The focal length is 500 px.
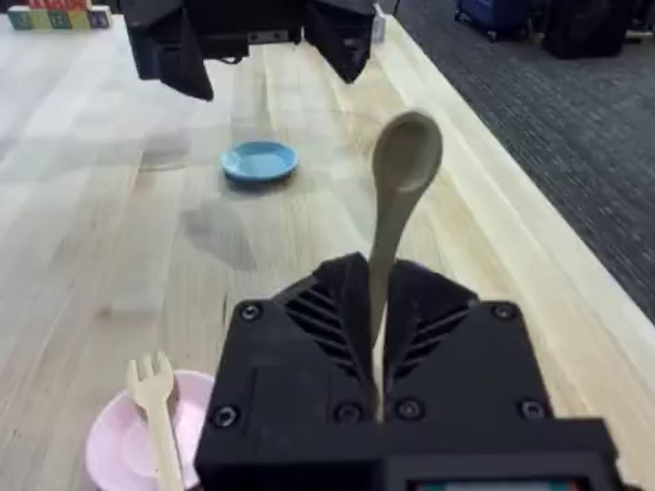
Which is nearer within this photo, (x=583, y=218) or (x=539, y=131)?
(x=583, y=218)

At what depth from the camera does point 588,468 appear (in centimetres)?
9.9

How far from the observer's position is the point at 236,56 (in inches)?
16.69

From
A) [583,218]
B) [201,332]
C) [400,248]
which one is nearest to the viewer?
[201,332]

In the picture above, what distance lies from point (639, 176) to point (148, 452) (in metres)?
2.58

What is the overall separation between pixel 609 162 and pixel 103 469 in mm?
2635

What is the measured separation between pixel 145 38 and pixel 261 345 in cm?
26.8

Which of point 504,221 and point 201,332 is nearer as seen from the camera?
point 201,332

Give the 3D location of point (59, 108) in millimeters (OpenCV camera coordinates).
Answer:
(-333, -172, 654)

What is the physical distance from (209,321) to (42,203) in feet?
0.76

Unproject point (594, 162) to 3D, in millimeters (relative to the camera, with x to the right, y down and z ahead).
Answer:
(1325, -411, 2366)

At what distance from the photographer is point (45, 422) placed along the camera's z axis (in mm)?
311

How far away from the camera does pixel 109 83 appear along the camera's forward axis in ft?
2.36

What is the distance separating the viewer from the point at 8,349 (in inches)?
13.95

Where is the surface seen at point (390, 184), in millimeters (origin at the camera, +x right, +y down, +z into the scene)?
(24, -23, 188)

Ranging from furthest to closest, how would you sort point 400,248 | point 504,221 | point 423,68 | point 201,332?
point 423,68 → point 504,221 → point 400,248 → point 201,332

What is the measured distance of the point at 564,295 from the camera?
38.5 centimetres

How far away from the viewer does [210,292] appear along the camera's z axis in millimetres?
394

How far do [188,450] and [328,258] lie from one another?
189 millimetres

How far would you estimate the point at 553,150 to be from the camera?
247.7 centimetres

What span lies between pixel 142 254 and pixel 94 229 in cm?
6.1

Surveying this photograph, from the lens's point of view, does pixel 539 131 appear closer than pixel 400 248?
No

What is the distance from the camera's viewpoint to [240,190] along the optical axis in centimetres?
50.8
